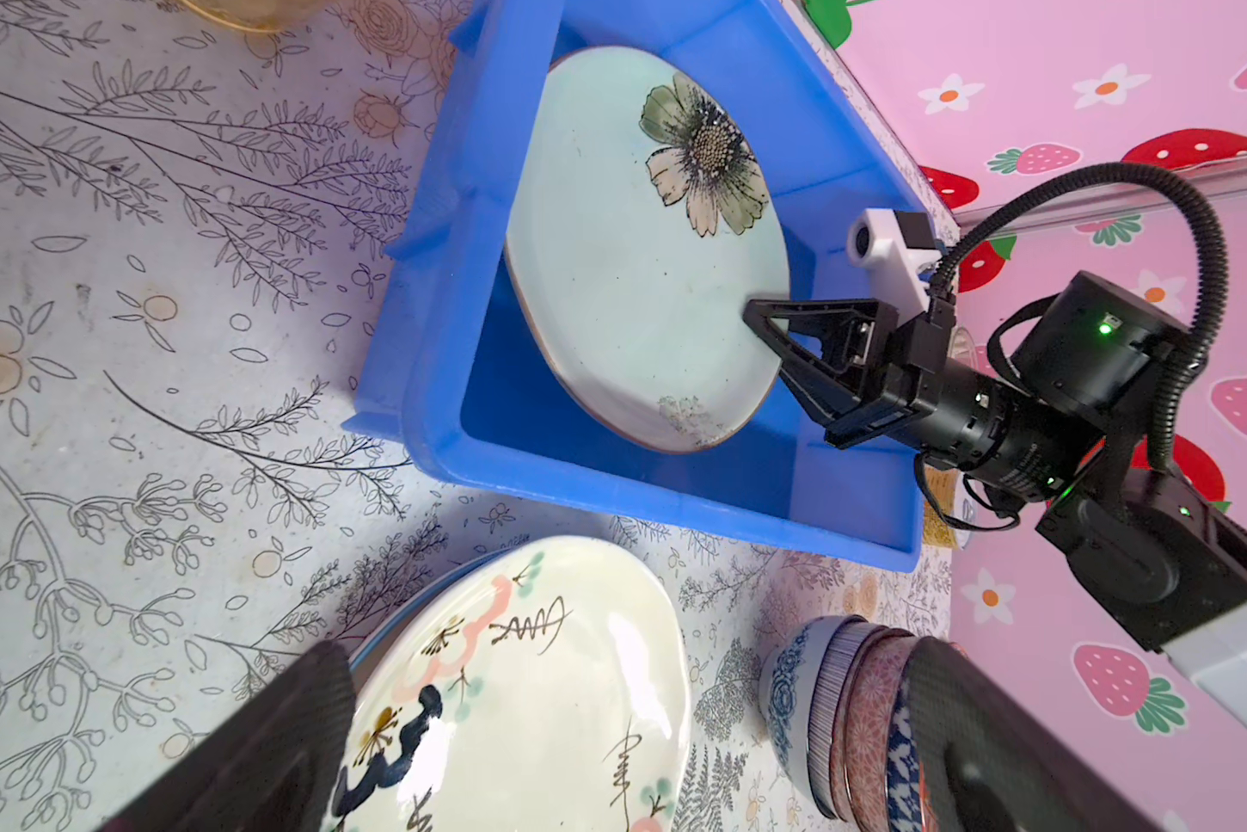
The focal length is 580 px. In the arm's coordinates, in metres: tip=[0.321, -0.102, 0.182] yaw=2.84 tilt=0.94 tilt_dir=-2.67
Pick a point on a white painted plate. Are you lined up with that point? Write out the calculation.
White painted plate: pixel (644, 245)
Going straight down, the gripper lands at: (300, 537)
Error right in the picture ≈ 0.144 m
Error up in the picture ≈ 0.126 m
Picture right, in the arm's axes = (cos(yaw), sin(yaw)) = (cos(2.84), sin(2.84)) = (-0.955, 0.297)
Picture up, in the arm's axes = (-sin(yaw), cos(yaw)) = (-0.297, -0.955)
Move = error right × picture right + error up × picture up = 0.144 × (-0.955, 0.297) + 0.126 × (-0.297, -0.955) = (-0.175, -0.078) m
Goal = tip + move = (0.321, -0.102) + (-0.175, -0.078) = (0.146, -0.180) m
Length of the move = √((-0.175)² + (-0.078)²) = 0.192 m
Lined up (within 0.02 m)? 0.192 ≥ 0.02, so no
